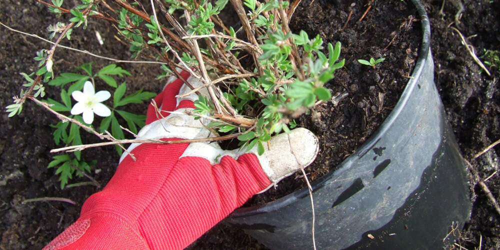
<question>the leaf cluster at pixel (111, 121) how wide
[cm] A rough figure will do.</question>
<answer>Roughly 8 cm.</answer>
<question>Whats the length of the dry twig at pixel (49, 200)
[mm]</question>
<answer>Roughly 48 mm.</answer>
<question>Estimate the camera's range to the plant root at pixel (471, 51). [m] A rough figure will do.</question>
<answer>Roughly 0.39 m.</answer>
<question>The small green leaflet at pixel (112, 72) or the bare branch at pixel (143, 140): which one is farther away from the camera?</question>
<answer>The small green leaflet.</answer>
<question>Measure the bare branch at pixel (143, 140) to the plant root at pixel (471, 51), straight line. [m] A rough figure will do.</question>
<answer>Roughly 0.27 m.</answer>
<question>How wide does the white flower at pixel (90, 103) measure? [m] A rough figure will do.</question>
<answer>Roughly 0.03 m.</answer>
